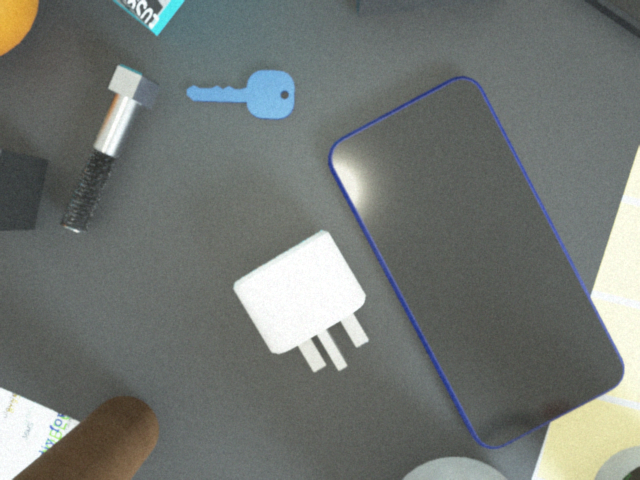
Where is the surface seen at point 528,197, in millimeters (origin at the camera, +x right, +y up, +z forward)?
(92, 19, 229)

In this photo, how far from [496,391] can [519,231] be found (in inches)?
2.84

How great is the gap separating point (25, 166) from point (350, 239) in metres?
0.143

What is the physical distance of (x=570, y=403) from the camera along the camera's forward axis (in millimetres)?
232

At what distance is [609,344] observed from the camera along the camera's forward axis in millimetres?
231

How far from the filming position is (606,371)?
9.10 inches

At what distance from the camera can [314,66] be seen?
0.771ft

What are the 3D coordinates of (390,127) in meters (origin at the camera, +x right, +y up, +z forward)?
(0.031, 0.049, 0.228)

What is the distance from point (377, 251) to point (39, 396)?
0.170 m

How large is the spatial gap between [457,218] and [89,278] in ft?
0.556

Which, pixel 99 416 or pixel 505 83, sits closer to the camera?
pixel 99 416

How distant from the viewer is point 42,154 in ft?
0.778

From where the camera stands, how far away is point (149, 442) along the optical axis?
0.746 ft

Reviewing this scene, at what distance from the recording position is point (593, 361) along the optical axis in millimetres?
231

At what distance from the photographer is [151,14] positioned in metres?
0.218

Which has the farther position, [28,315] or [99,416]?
[28,315]
